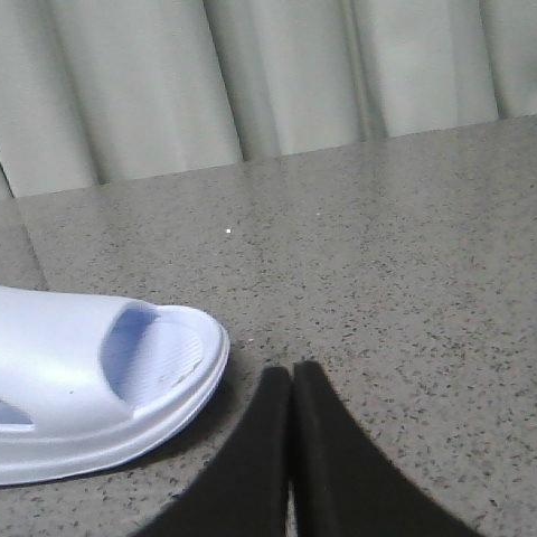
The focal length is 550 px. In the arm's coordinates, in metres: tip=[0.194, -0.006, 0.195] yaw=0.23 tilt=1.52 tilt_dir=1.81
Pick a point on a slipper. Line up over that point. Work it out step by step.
Slipper: at (56, 385)
Spot straight below the gripper: below the picture
Offset right in the picture ≈ -0.100 m
Offset up in the picture ≈ 0.084 m
Picture right, in the arm's axes = (cos(yaw), sin(yaw)) = (cos(0.23), sin(0.23)) = (0.974, 0.228)
Picture up, in the arm's axes = (-sin(yaw), cos(yaw)) = (-0.228, 0.974)
Move = offset right · picture right + offset up · picture up = -0.100 · (0.974, 0.228) + 0.084 · (-0.228, 0.974) = (-0.117, 0.059) m
Goal = tip + move = (0.194, -0.006) + (-0.117, 0.059) = (0.077, 0.053) m
Distance to move = √((-0.117)² + 0.059²) = 0.131 m
Lined up before the move (within 0.02 m)? 0.131 ≥ 0.02, so no
